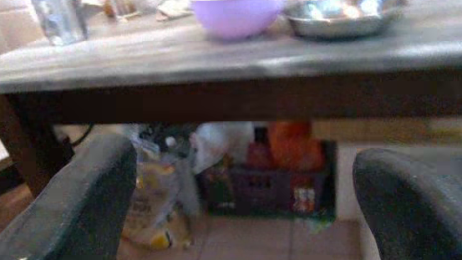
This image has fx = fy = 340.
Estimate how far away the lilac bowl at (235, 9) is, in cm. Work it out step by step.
Real span ≈ 12.2 cm
Endpoints: (195, 17), (285, 1)
Apparent span = √((285 - 195)² + (17 - 1)²) = 91 px
Distance = focal length × real span / apparent span = 340 × 12.2 / 91 = 45.6 cm
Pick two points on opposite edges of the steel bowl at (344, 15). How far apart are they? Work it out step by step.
Real span ≈ 12.6 cm
Endpoints: (288, 19), (400, 12)
Apparent span = √((400 - 288)² + (19 - 12)²) = 112 px
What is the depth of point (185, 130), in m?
1.112
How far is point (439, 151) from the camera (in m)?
0.852
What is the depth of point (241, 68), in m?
0.384
